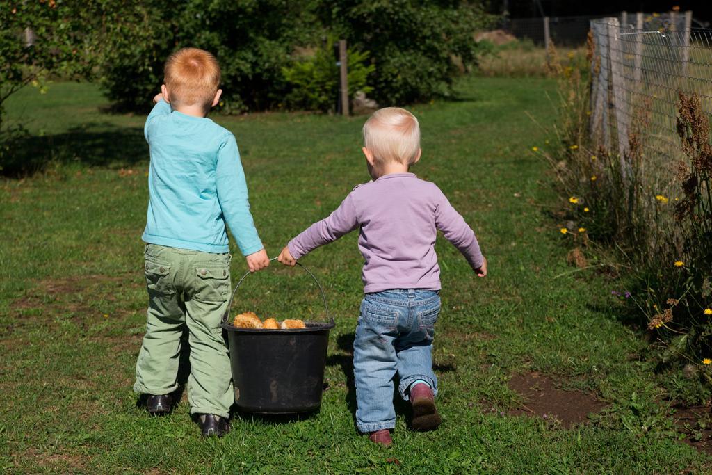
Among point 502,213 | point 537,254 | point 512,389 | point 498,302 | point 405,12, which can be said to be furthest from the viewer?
point 405,12

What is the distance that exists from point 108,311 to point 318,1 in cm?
1555

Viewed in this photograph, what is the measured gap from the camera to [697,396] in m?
4.19

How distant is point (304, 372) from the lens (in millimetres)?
3779

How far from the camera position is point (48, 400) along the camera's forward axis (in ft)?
14.1

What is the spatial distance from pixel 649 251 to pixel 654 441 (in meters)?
2.03

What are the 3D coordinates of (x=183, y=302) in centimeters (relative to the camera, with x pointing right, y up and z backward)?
(-85, -32, -399)

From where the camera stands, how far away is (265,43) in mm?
19078

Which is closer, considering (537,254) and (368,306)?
(368,306)

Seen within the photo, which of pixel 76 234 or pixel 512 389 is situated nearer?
pixel 512 389

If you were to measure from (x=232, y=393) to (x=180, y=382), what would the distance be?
0.70 m

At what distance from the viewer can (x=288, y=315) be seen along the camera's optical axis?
18.1ft

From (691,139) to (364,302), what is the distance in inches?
78.0

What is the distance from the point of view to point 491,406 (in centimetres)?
426

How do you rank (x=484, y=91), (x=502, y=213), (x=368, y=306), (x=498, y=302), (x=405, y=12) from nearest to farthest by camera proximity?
(x=368, y=306)
(x=498, y=302)
(x=502, y=213)
(x=405, y=12)
(x=484, y=91)

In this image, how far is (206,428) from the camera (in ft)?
12.8

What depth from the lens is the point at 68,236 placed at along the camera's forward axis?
773 centimetres

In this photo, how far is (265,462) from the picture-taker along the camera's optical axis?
368 cm

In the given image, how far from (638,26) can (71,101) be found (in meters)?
15.6

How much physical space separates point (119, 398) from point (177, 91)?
167 centimetres

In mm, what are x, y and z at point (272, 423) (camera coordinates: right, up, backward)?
(-416, -926, -4031)

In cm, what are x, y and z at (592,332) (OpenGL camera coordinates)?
(150, -60, -515)

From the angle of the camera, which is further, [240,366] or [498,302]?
[498,302]
